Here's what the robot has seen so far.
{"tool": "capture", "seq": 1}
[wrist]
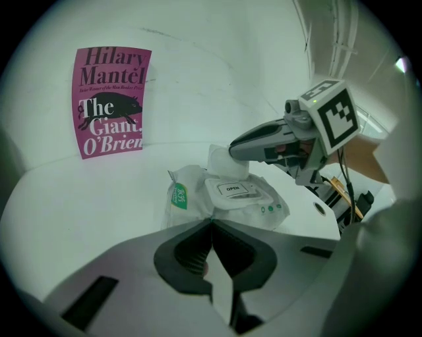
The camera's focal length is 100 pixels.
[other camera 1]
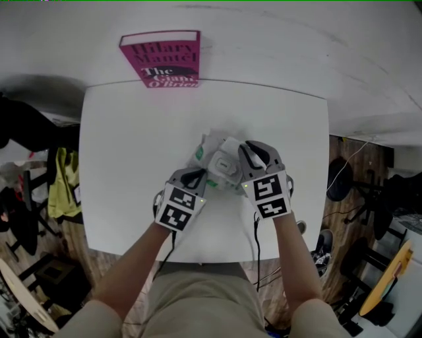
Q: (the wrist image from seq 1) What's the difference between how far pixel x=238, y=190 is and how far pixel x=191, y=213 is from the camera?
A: 1 in
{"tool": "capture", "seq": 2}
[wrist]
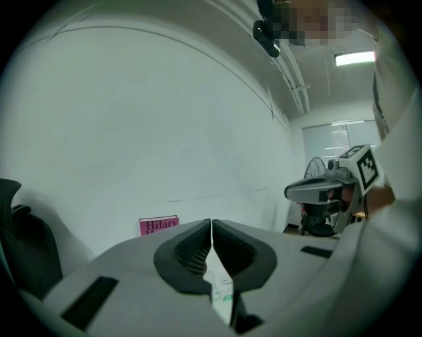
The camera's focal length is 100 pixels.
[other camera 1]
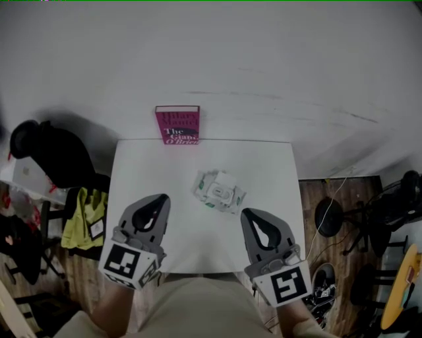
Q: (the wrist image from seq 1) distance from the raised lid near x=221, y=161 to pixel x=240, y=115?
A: 16 in
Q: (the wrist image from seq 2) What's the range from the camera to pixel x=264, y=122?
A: 40 in
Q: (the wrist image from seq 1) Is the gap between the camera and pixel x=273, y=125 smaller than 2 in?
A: nope
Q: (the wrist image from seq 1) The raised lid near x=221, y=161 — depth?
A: 6 in
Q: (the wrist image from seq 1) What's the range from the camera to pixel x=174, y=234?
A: 3 in
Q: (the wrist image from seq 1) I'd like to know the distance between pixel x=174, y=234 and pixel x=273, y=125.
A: 8 in
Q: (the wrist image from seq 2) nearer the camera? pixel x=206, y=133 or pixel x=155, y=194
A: pixel x=155, y=194
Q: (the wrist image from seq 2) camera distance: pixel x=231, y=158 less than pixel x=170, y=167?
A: nope
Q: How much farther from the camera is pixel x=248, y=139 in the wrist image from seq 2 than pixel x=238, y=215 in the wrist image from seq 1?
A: 26 in
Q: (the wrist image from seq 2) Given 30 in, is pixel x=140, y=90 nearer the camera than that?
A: yep
